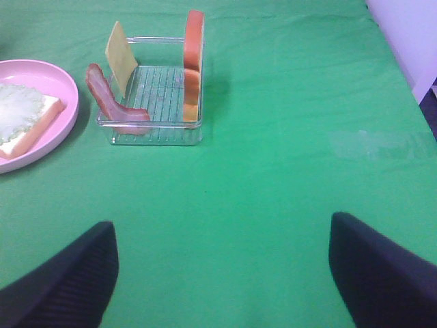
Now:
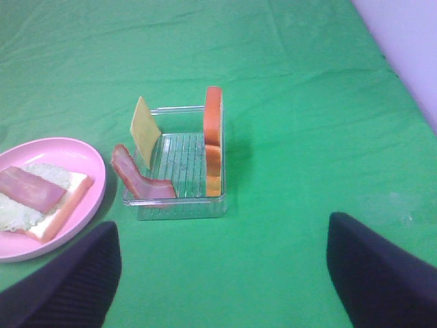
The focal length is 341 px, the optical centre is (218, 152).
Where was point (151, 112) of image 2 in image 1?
[128, 40]
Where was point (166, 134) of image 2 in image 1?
[143, 66]
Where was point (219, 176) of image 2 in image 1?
[196, 104]
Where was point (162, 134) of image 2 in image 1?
[138, 65]
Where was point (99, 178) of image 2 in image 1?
[71, 102]
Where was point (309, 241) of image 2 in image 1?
[279, 170]
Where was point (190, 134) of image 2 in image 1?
[168, 68]
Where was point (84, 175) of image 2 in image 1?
[56, 98]
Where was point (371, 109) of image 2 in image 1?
[349, 55]
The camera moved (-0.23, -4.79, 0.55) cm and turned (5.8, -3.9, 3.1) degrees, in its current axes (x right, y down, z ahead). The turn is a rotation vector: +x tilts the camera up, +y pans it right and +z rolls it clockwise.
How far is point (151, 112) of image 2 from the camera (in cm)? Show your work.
In image 1: (128, 40)
Lens distortion: small
With the camera's turn undone = (128, 40) rotated by (-5.8, 3.9, -3.1) degrees = (150, 83)
Parallax in y = 83 - 112 = -29 px
Pixels from centre = 83 - 152 = -69 px
Depth = (focal length * move down - pixels from centre * move ahead) / parallax = (341 * (-4.79) - (-69) * 0.55) / (-29) = (-1633.39 - (-37.95)) / (-29) = -1595.44 / (-29) = 55.0 cm
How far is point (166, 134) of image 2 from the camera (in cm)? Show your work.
In image 1: (143, 66)
Lens distortion: small
With the camera's turn undone = (143, 66) rotated by (-5.8, 3.9, -3.1) degrees = (165, 106)
Parallax in y = 106 - 134 = -28 px
Pixels from centre = 106 - 152 = -46 px
Depth = (focal length * move down - pixels from centre * move ahead) / parallax = (341 * (-4.79) - (-46) * 0.55) / (-28) = (-1633.39 - (-25.3)) / (-28) = -1608.09 / (-28) = 57.4 cm
